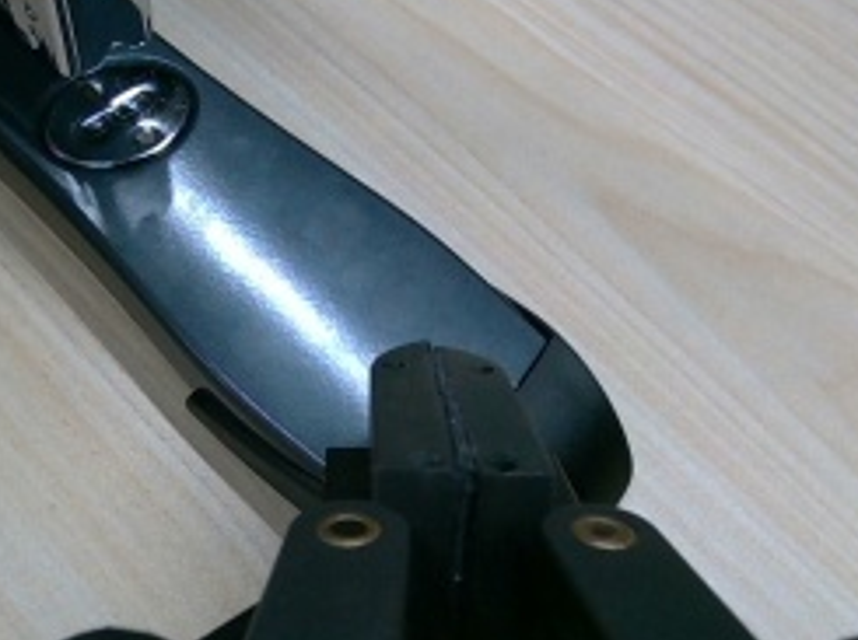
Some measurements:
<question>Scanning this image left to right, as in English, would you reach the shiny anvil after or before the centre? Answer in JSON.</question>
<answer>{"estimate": "before"}</answer>
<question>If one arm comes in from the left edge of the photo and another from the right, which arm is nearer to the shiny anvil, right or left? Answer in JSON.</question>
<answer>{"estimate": "left"}</answer>
